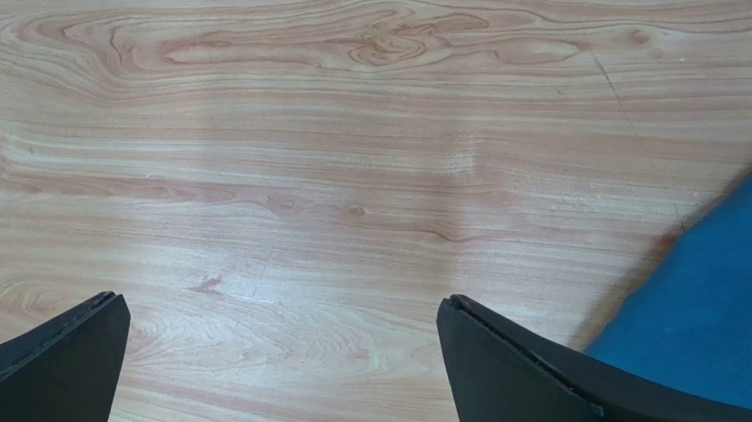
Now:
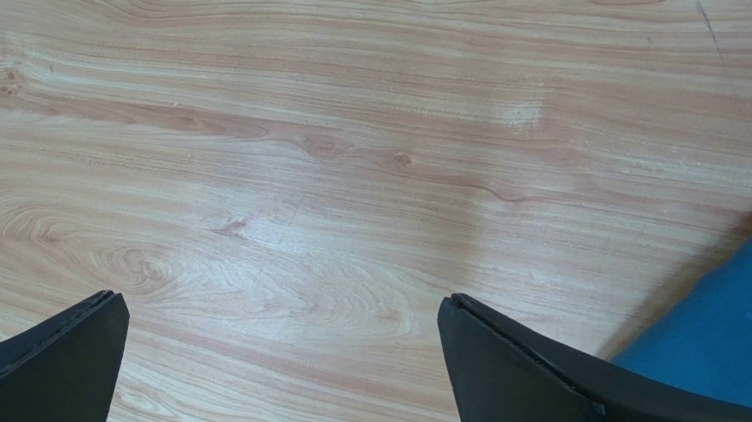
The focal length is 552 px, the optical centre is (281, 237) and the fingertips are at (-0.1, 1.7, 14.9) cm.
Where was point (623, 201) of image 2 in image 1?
[554, 234]
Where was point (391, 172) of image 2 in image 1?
[348, 223]
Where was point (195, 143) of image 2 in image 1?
[168, 210]
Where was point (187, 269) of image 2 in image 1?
[170, 327]
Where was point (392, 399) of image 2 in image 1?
out of view
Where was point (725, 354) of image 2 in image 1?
[651, 365]
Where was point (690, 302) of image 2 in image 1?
[619, 320]
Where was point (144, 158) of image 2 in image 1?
[123, 226]
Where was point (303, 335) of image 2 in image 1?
[282, 379]
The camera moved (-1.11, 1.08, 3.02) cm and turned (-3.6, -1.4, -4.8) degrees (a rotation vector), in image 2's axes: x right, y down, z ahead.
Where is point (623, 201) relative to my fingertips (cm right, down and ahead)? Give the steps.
Match in image 1: (554, 234)
Lens distortion: small
Without the rotation = (554, 234) rotated by (3.6, 1.4, 4.8) degrees = (572, 223)
Disparity in x = 572 - 623 = -51 px
Pixels from centre = 572 - 281 = 291 px
Depth = (focal length * move right - pixels from centre * move ahead) / disparity = (552 * (-1.11) - 291 * 3.02) / (-51) = (-612.72 - 878.82) / (-51) = -1491.54 / (-51) = 29.2 cm
Right of the camera ~ 18.3 cm
Down from the camera ~ -1.9 cm
Offset = (right, down, depth) - fingertips = (18.3, -1.9, 29.2) - (-0.1, 1.7, 14.9) = (18.4, -3.6, 14.3) cm
If I closed now, would that point be between the fingertips? no
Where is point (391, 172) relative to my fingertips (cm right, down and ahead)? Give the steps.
Match in image 1: (348, 223)
Lens distortion: small
Without the rotation = (348, 223) rotated by (3.6, 1.4, 4.8) degrees = (364, 194)
Disparity in x = 364 - 391 = -27 px
Pixels from centre = 364 - 281 = 83 px
Depth = (focal length * move right - pixels from centre * move ahead) / disparity = (552 * (-1.11) - 83 * 3.02) / (-27) = (-612.72 - 250.66) / (-27) = -863.38 / (-27) = 32.0 cm
Right of the camera = (x - centre x) * depth / focal length = (391 - 281) * 32.0 / 552 = 6.4 cm
Down from the camera = (y - centre y) * depth / focal length = (172 - 237) * 32.0 / 552 = -3.8 cm
Offset = (right, down, depth) - fingertips = (6.4, -3.8, 32.0) - (-0.1, 1.7, 14.9) = (6.5, -5.5, 17.1) cm
If I closed now, would that point be between the fingertips? no
